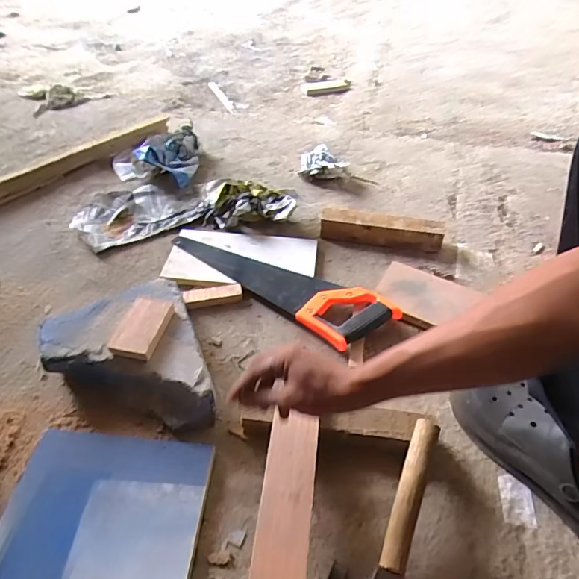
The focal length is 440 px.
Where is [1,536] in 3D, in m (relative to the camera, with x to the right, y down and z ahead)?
(-0.324, 0.278, 0.496)

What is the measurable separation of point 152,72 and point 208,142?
0.601 metres

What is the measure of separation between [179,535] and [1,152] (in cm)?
103.9

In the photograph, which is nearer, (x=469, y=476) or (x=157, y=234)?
(x=469, y=476)

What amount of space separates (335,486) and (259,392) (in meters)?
0.180

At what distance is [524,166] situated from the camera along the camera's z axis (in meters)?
1.079

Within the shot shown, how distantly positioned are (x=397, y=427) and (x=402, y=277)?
0.297 m

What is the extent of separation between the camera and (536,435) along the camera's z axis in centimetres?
51.9

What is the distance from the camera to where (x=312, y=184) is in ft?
3.281

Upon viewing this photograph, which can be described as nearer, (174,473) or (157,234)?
(174,473)

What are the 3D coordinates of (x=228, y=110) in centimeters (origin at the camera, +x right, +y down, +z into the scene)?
(-18.1, -53.2, 131.4)

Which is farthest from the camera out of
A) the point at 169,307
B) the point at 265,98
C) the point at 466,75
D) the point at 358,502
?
the point at 466,75

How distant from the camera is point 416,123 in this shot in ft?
4.320

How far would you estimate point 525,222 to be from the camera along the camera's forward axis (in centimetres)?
93.2

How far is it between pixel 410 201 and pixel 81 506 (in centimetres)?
82.0

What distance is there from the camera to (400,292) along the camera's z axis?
744 millimetres

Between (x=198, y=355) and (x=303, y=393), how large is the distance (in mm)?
208

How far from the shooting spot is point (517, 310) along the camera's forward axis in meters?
0.348

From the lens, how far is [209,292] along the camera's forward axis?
0.755 meters

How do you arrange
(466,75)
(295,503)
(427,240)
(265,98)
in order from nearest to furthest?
1. (295,503)
2. (427,240)
3. (265,98)
4. (466,75)

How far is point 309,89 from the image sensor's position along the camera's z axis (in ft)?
4.733

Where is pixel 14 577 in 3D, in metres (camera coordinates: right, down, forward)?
(-0.288, 0.302, 0.462)

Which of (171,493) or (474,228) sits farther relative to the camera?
(474,228)
